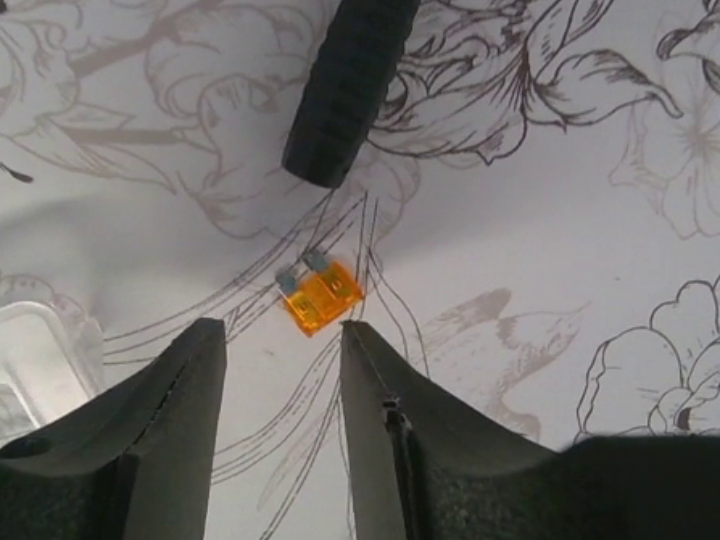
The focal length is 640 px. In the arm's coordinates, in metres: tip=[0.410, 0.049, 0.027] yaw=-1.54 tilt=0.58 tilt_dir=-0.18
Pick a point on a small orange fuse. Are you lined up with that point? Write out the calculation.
Small orange fuse: at (321, 295)
Spot straight below the gripper: (261, 308)
Offset right in the image ≈ 0.015 m
Offset up in the image ≈ 0.004 m
Image right, in the arm's axes = (cos(yaw), sin(yaw)) = (cos(-1.54), sin(-1.54)) = (0.031, -1.000)
Image up, in the arm's axes = (-sin(yaw), cos(yaw)) = (1.000, 0.031)
Move = offset right × image right + offset up × image up = 0.015 × (0.031, -1.000) + 0.004 × (1.000, 0.031) = (0.004, -0.015) m
Target = tip + move = (0.410, 0.049) + (0.004, -0.015) = (0.414, 0.034) m
Distance to move = √(0.004² + (-0.015)²) = 0.016 m
Lined up (within 0.02 m)? 0.016 < 0.02, so yes
